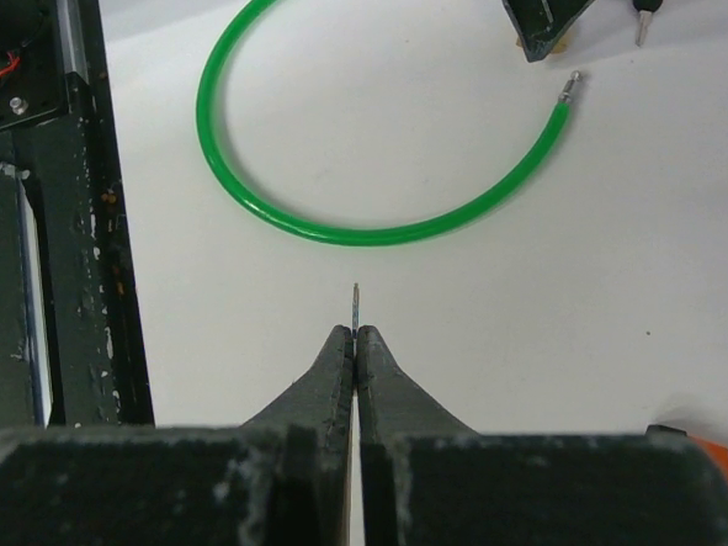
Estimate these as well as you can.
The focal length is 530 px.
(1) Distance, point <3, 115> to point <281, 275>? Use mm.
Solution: Approx. 286 mm
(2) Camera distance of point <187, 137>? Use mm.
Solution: Approx. 427 mm
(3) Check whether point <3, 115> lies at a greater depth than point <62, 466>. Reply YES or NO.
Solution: YES
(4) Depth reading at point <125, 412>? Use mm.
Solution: Approx. 369 mm
